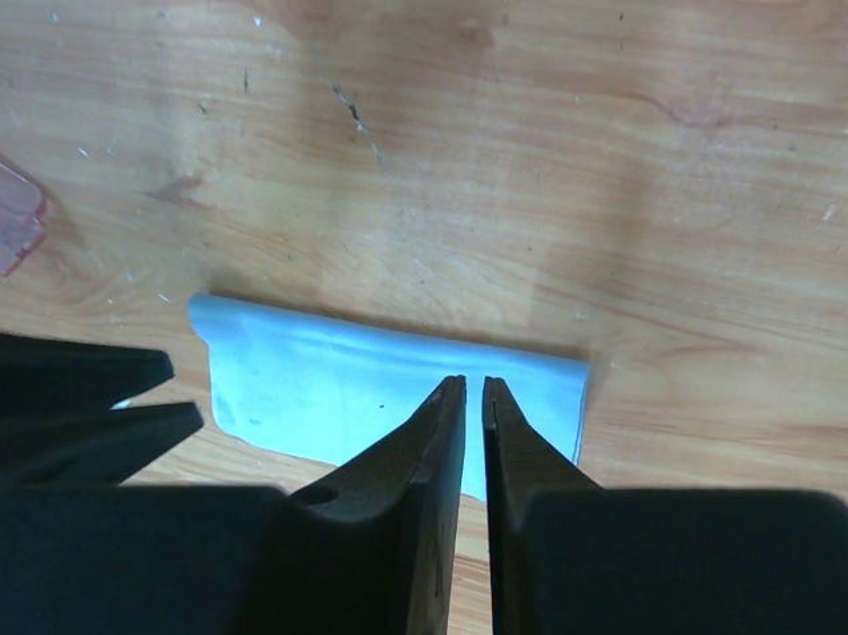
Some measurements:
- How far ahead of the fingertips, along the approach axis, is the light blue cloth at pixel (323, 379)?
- 35 millimeters.
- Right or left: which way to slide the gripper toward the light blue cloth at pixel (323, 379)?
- Left.
